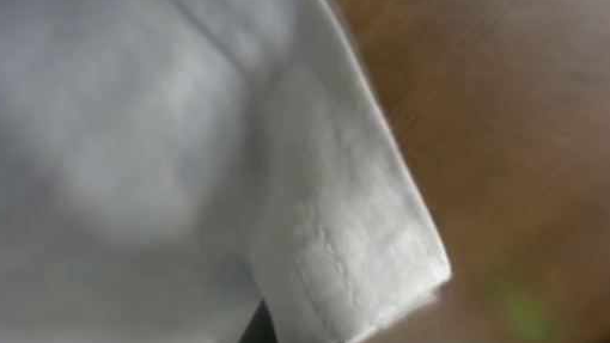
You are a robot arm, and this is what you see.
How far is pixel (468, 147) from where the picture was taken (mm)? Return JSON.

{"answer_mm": 80}

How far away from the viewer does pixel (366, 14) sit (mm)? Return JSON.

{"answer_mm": 66}

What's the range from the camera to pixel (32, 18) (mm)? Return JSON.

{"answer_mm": 63}

